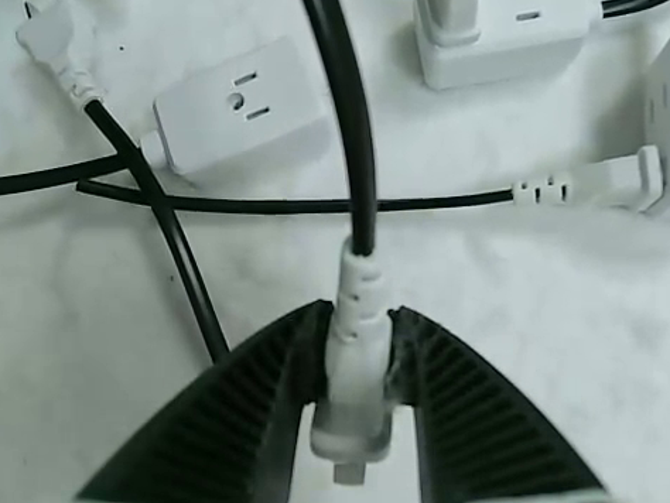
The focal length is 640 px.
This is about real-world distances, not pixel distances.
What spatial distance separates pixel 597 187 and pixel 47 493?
6.71 inches

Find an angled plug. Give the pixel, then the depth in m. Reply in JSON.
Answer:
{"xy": [590, 190], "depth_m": 0.167}

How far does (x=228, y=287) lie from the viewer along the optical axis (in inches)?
7.50

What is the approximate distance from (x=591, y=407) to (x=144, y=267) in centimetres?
13.3

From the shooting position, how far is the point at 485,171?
0.19 meters

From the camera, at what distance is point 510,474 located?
3.40 inches

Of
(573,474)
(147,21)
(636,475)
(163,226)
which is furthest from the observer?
(147,21)

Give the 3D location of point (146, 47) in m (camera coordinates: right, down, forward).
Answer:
(-0.062, -0.067, 0.214)

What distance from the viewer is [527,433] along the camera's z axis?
94 mm

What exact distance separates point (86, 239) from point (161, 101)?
4.9 centimetres

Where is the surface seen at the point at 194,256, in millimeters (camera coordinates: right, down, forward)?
(-42, 1, 194)

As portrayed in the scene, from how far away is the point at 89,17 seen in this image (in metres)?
0.22

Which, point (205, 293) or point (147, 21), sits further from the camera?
point (147, 21)

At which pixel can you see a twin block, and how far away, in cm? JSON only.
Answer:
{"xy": [526, 30], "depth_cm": 17.7}

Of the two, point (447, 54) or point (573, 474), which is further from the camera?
point (447, 54)

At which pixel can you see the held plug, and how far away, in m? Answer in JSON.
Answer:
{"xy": [352, 390], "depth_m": 0.122}

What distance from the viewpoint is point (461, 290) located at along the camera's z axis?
18.1 cm

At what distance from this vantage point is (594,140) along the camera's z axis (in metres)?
0.19

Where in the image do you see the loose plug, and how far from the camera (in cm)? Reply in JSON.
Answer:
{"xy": [54, 33], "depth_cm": 21.1}

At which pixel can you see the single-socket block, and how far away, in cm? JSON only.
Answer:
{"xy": [243, 101], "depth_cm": 18.5}

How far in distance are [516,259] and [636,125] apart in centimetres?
5.5

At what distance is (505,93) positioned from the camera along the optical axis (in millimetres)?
194
